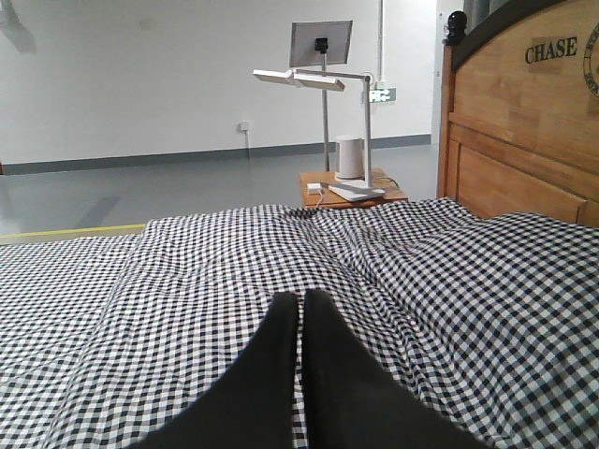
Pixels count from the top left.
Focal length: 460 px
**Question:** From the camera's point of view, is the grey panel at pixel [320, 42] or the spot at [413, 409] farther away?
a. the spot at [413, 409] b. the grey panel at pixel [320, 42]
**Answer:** b

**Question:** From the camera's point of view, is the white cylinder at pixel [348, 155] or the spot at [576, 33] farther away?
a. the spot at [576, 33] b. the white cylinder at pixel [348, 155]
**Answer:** b

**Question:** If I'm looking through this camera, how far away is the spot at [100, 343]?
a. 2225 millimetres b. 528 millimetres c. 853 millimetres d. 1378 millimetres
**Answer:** c

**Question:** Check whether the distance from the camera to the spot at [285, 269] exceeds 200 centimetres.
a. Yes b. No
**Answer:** b

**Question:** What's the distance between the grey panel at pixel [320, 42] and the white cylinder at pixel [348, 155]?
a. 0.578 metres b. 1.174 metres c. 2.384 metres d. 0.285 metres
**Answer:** a

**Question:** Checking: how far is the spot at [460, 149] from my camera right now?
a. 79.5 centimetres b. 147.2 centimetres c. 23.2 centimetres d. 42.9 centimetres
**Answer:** b

